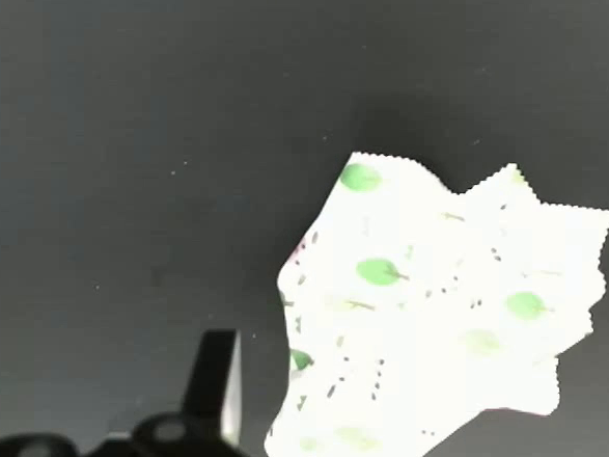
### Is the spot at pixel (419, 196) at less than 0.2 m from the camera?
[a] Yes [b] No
[b] No

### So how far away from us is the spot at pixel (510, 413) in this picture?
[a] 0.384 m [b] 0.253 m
[a] 0.384 m

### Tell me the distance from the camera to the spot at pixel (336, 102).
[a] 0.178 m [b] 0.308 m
[b] 0.308 m

